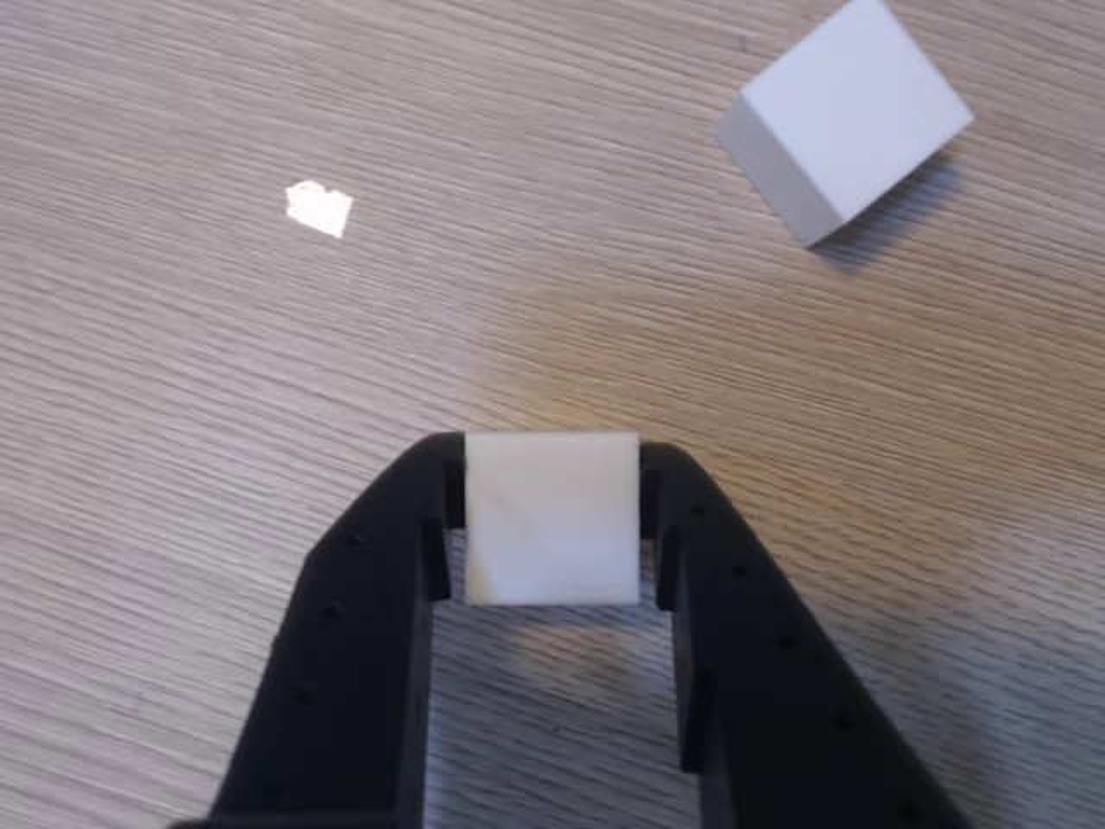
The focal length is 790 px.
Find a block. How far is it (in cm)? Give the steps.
Location: (549, 518)
Edge pixels: (465, 518), (639, 518)
Size in pixels = 639 - 465 = 174 px
Real size ≈ 2.7 cm
Depth = focal length · real size / size in pixels = 790 · 2.7 / 174 = 12.3 cm
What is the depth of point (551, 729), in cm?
13.7
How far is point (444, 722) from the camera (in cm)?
13.5
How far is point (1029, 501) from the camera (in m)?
0.144
